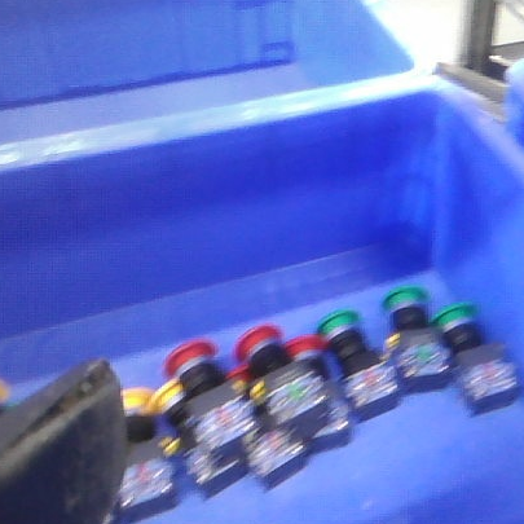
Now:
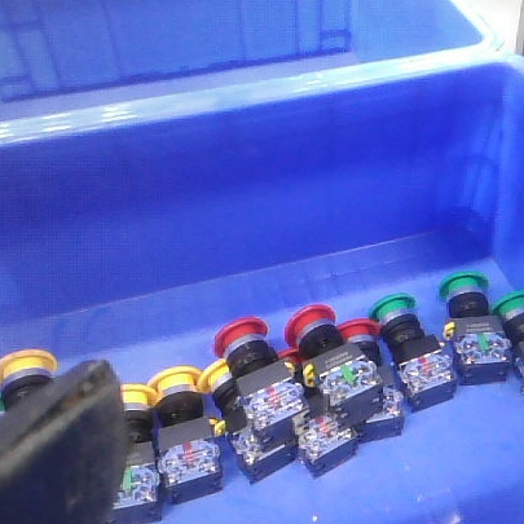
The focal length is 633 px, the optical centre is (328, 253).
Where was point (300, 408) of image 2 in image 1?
[250, 426]
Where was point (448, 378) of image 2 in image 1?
[390, 390]
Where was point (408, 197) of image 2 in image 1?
[350, 214]
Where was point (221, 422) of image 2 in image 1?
[173, 442]
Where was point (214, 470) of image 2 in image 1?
[168, 489]
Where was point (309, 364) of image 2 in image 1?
[259, 382]
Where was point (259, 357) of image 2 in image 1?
[207, 379]
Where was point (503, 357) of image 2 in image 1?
[442, 367]
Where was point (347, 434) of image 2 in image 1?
[297, 447]
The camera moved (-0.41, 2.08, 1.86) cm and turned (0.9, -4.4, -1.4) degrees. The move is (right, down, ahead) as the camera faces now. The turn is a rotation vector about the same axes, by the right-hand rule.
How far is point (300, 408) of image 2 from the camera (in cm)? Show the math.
Match in image 1: (250, 426)
Lens distortion: small
Without the rotation = (250, 426) rotated by (-0.9, 4.4, 1.4) degrees = (294, 434)
Disparity in y = 434 - 408 = 26 px
Pixels from centre = 434 - 253 = 181 px
Depth = (focal length * move down - pixels from centre * move ahead) / disparity = (633 * 2.08 - 181 * 1.86) / 26 = (1316.64 - 336.66) / 26 = 979.98 / 26 = 37.7 cm
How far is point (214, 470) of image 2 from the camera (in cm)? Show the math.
Match in image 1: (168, 489)
Lens distortion: small
Without the rotation = (168, 489) rotated by (-0.9, 4.4, 1.4) degrees = (212, 493)
Disparity in y = 493 - 470 = 23 px
Pixels from centre = 493 - 253 = 240 px
Depth = (focal length * move down - pixels from centre * move ahead) / disparity = (633 * 2.08 - 240 * 1.86) / 23 = (1316.64 - 446.4) / 23 = 870.24 / 23 = 37.8 cm
